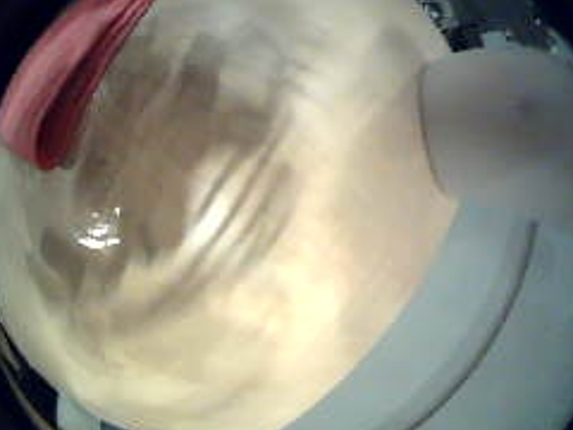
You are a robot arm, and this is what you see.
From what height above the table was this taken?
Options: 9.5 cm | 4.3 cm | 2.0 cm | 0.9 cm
9.5 cm
